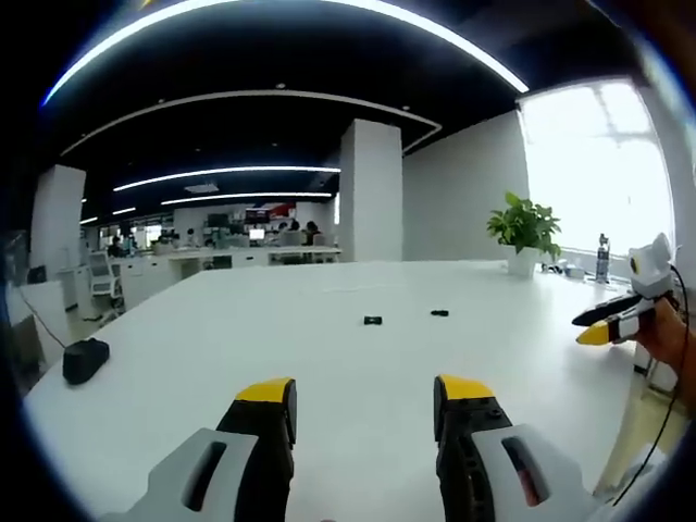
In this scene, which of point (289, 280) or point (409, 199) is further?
point (409, 199)

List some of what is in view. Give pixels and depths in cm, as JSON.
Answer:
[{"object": "potted plant", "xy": [524, 230], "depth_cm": 74.2}, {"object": "white table", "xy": [327, 359], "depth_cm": 25.0}]

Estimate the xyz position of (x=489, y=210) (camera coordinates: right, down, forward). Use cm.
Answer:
(151.5, -73.2, 228.7)

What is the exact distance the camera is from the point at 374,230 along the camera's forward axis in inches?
110.47

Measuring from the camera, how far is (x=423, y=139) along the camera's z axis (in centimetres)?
294.5

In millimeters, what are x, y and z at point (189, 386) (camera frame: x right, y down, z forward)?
(-166, 111, 161)

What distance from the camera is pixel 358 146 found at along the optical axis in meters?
2.544

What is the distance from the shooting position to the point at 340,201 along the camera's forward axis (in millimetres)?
3091

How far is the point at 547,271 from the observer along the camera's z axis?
3.134ft

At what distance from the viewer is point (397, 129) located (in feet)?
8.607

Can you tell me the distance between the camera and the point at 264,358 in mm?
241

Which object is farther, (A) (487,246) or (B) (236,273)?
(A) (487,246)

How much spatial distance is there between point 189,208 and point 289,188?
109.26 inches

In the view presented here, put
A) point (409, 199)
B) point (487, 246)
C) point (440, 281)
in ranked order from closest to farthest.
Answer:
point (440, 281)
point (487, 246)
point (409, 199)

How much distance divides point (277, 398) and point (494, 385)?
0.202m

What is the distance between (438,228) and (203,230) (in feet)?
17.281

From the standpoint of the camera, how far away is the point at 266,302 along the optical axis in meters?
0.460

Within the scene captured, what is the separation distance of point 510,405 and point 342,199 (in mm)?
3139
